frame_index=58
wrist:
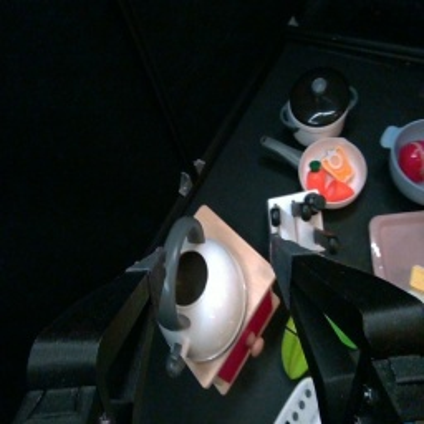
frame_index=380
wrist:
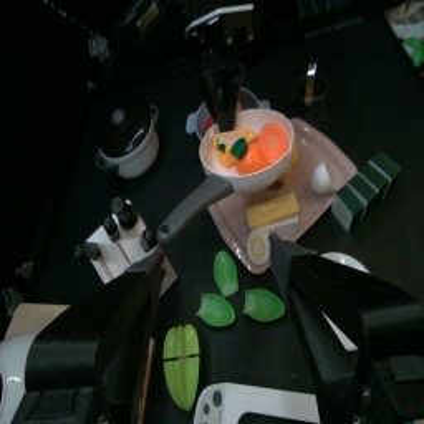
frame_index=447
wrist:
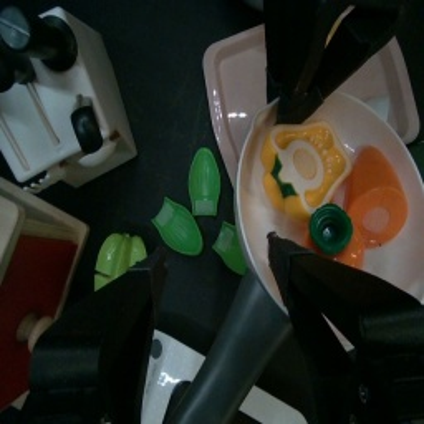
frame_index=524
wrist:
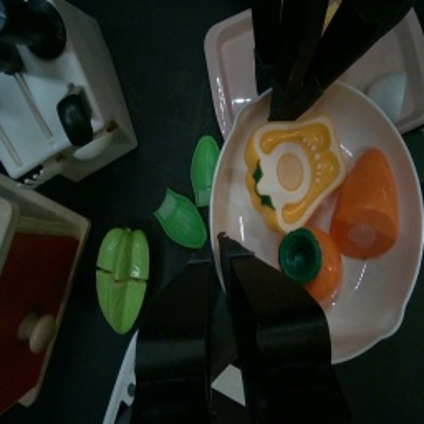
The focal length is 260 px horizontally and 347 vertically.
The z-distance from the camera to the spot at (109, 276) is 23 cm.
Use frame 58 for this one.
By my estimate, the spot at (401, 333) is 7 cm from the camera.
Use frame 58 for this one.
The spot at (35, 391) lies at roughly 7 cm from the camera.
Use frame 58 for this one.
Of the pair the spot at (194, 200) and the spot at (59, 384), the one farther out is the spot at (194, 200).
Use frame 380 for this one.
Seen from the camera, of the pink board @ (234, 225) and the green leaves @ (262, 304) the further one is the pink board.
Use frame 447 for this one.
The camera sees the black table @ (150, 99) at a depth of 30 cm.
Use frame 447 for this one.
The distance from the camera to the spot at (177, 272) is 28 cm.
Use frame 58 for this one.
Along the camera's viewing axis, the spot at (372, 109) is 56 cm out.
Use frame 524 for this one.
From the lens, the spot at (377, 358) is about 27 cm away.
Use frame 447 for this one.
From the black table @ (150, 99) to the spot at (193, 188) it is 9 cm.
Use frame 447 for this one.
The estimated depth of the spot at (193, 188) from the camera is 28 cm.
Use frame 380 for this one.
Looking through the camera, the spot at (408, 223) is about 37 cm away.
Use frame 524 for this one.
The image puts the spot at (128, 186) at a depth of 28 cm.
